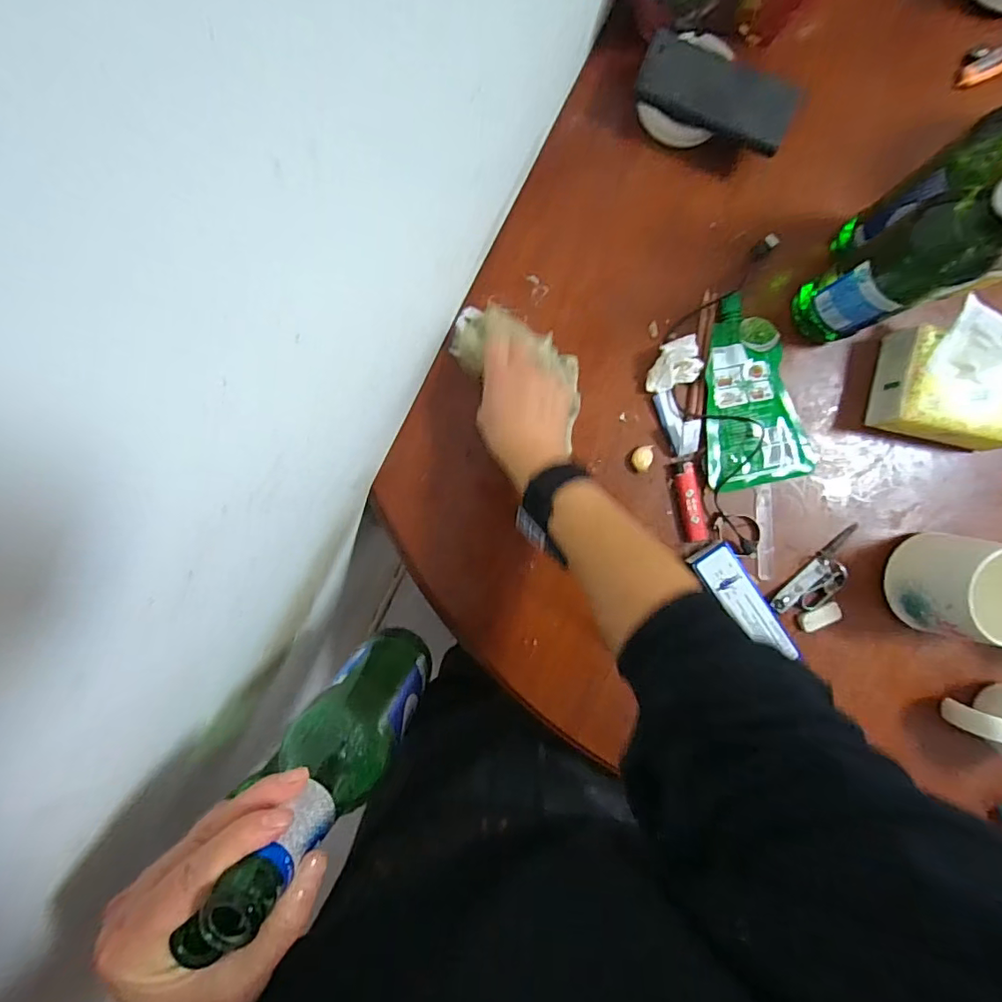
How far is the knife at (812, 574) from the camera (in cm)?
52.9
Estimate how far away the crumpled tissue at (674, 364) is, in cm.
51.4
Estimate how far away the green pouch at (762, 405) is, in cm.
52.6
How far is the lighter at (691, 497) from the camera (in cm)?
52.8
